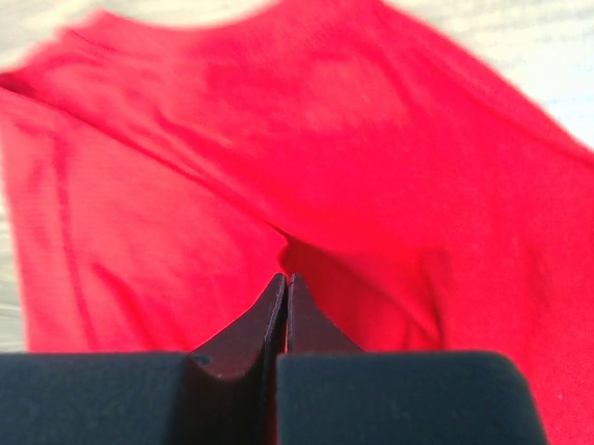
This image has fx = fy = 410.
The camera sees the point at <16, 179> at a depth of 29 centimeters.
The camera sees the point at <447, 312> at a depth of 18 centimeters.
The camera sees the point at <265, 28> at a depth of 21 centimeters.
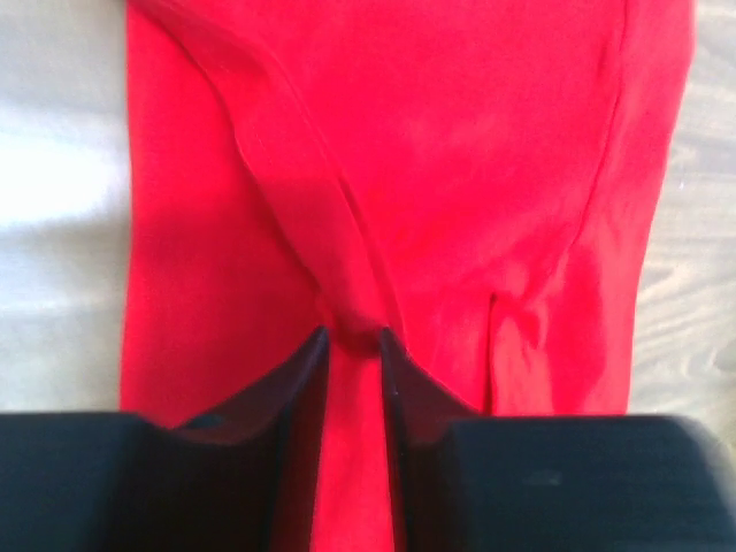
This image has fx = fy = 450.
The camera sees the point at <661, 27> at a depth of 23 centimeters.
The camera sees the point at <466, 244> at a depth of 19 centimeters.
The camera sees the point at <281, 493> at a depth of 8 centimeters.
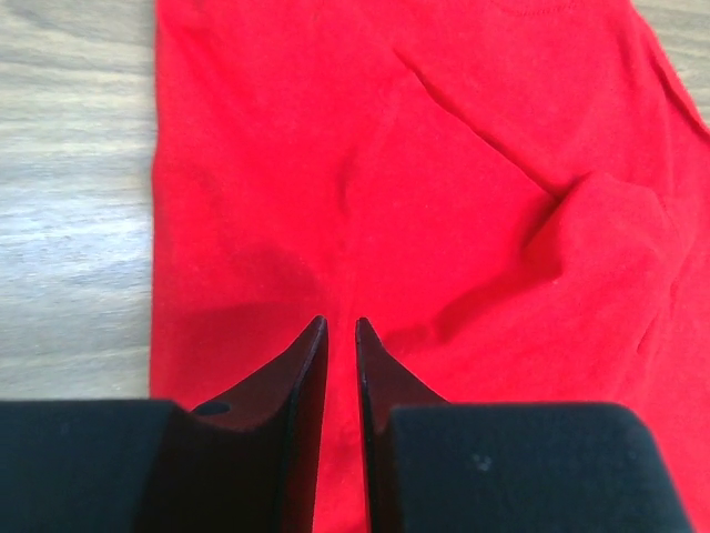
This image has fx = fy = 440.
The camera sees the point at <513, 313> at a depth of 21 centimeters.
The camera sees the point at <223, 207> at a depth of 17 centimeters.
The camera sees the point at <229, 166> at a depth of 17 centimeters.
